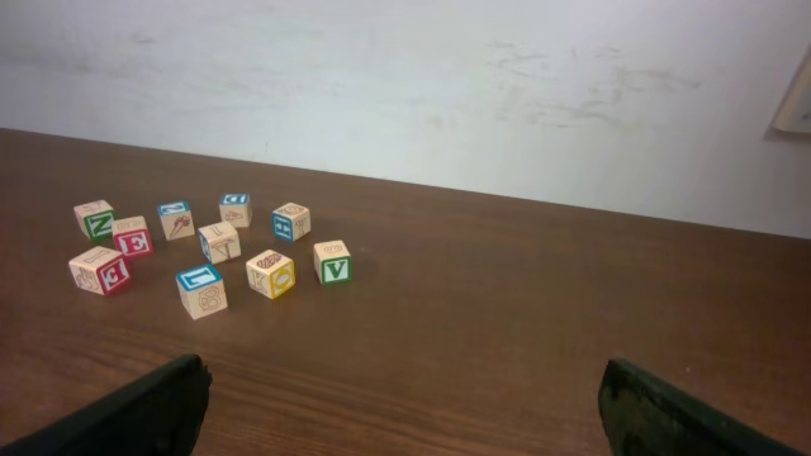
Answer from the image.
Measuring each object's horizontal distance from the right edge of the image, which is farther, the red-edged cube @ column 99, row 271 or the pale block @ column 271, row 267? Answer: the red-edged cube
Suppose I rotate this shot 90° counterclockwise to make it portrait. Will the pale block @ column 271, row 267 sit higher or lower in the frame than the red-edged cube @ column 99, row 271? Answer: higher
